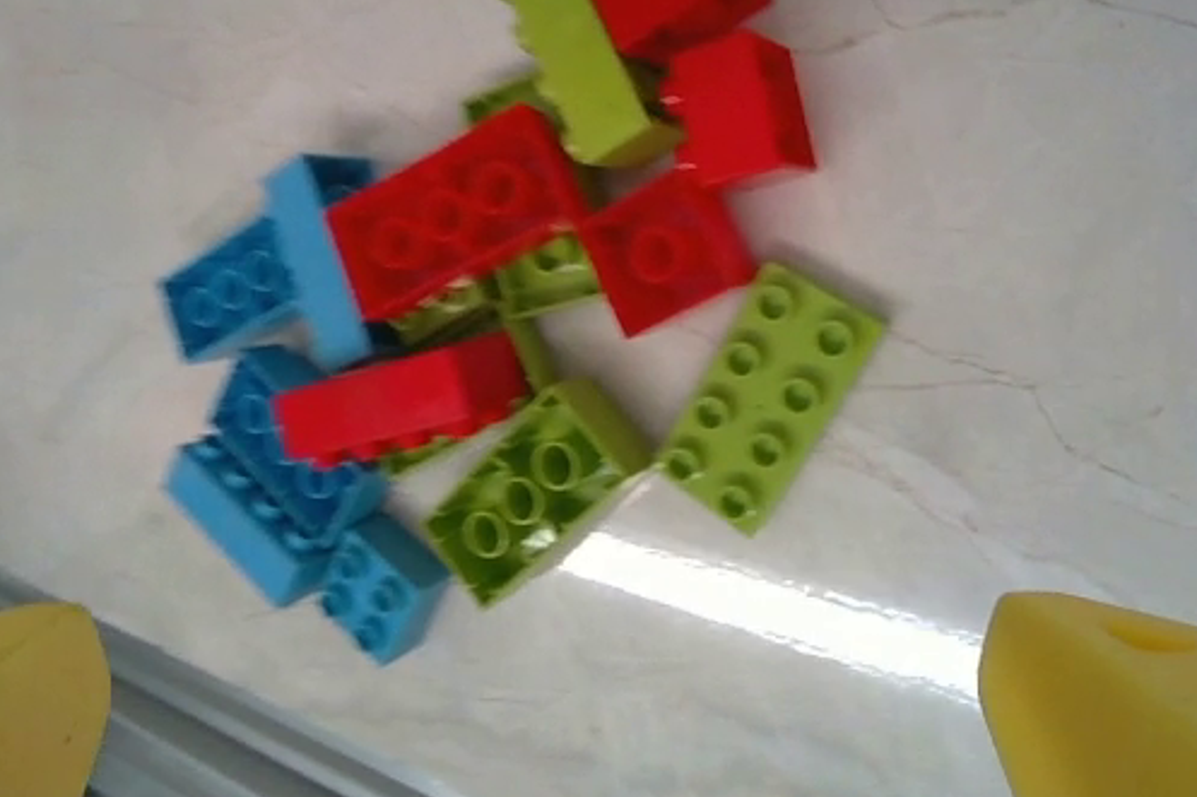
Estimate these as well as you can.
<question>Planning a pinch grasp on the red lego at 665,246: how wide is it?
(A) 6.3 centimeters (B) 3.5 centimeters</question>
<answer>(B)</answer>
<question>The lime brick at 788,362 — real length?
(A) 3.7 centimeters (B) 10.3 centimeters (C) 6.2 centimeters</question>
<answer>(C)</answer>
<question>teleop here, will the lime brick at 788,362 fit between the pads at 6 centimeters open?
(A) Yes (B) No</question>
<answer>(A)</answer>
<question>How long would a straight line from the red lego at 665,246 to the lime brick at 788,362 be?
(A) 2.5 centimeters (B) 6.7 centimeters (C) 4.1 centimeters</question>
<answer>(C)</answer>
